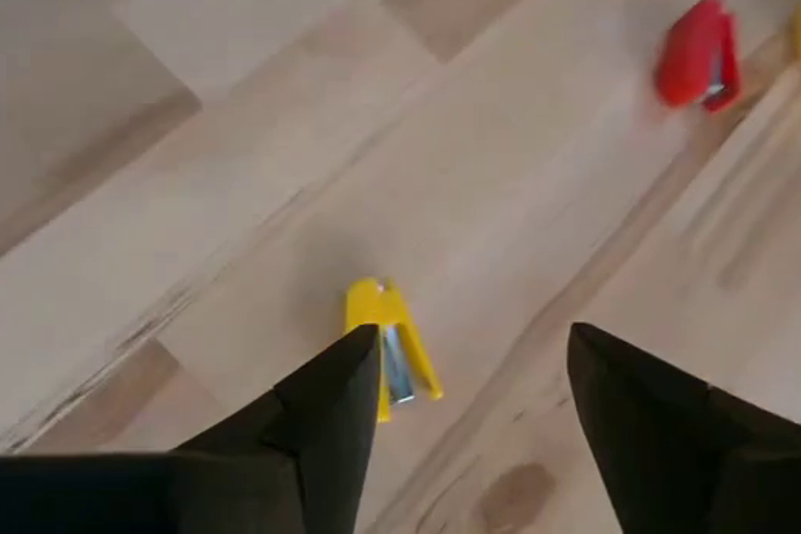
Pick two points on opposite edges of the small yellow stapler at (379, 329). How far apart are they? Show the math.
Real size ~ 3.7 cm
Edge pixels: (360, 281), (407, 399)
Apparent size = sqrt((407 - 360)**2 + (399 - 281)**2) = 127 px
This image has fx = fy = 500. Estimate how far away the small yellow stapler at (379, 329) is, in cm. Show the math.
Distance = focal length * real size / apparent size = 500 * 3.7 / 127 = 14.6 cm
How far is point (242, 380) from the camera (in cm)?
14.2
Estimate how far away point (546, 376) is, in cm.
16.1
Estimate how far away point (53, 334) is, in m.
0.134
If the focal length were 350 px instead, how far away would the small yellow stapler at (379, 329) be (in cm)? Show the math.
Distance = focal length * real size / apparent size = 350 * 3.7 / 127 = 10.2 cm
